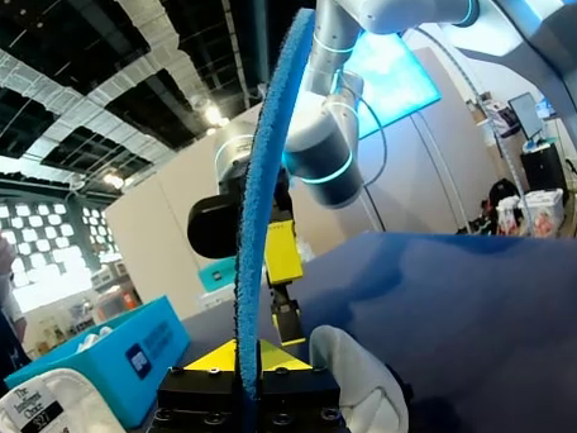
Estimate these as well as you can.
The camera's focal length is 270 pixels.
Taking depth into account, what's the distance between the point at (158, 200) and the point at (190, 81)?
(A) 3.6 metres
(B) 0.4 metres
(C) 1.8 metres
(D) 0.8 metres
A
Can you tell if the point at (158, 200) is closer to the camera than the point at (36, 252)?
(A) No
(B) Yes
B
How much distance separates the camera from the point at (373, 238)?
(A) 5.8 metres
(B) 3.0 metres
(C) 1.6 metres
(D) 0.8 metres
D
Which one is closer to the lens, the point at (127, 223) or the point at (397, 50), in this image?
(A) the point at (127, 223)
(B) the point at (397, 50)
B
Does the point at (94, 110) lie farther from the camera than the point at (190, 81)?
(A) No
(B) Yes
A
